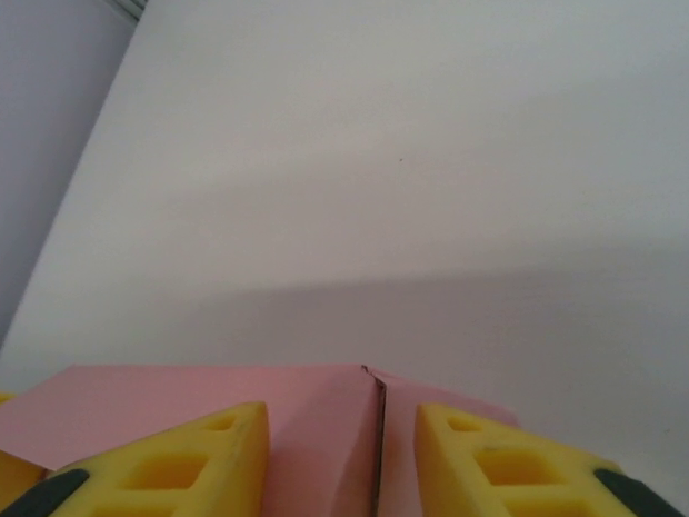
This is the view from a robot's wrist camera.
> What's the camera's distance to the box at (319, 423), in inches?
3.8 inches
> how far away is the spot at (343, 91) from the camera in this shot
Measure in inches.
11.7 inches
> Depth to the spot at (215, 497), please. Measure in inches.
2.3 inches
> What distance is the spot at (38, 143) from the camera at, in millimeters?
602 millimeters
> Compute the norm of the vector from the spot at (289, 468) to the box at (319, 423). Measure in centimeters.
1.3 centimeters
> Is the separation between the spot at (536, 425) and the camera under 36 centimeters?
Yes
